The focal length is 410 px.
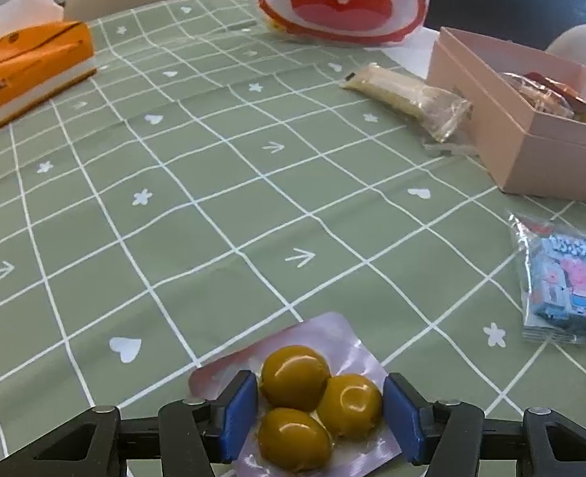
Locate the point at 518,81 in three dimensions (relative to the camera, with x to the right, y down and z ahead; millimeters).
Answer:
(190, -141, 302)

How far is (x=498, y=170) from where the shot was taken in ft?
0.897

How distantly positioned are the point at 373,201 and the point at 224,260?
100mm

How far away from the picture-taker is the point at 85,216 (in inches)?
9.35

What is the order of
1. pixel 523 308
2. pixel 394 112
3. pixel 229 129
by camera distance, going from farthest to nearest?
pixel 394 112 → pixel 229 129 → pixel 523 308

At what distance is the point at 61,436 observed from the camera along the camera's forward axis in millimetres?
76

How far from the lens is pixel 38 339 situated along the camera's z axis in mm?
173

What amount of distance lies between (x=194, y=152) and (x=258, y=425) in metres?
0.205

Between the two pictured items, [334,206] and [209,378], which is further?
[334,206]

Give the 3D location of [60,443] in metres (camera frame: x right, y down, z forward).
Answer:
(-0.053, 0.043, 0.073)

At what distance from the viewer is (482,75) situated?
29.1 cm

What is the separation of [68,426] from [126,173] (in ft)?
0.715

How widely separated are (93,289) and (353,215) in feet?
0.495

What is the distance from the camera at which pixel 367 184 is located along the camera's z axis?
26.6 cm

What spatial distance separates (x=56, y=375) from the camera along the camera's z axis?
16.0cm

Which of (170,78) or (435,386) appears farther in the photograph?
(170,78)

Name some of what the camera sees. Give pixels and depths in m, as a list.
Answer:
- counter [207,196]: 0.251 m

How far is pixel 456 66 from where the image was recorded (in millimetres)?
334
